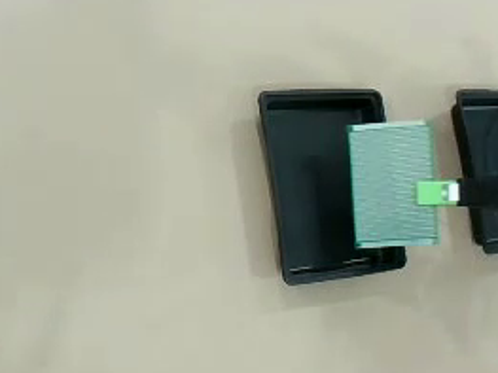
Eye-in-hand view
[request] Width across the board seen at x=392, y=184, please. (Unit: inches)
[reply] 2.6 in
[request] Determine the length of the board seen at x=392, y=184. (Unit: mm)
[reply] 117 mm
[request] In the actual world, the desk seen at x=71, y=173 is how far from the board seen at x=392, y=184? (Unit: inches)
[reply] 11.8 in
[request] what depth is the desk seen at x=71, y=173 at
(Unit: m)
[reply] 0.598 m
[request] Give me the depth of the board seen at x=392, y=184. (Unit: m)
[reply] 0.637 m
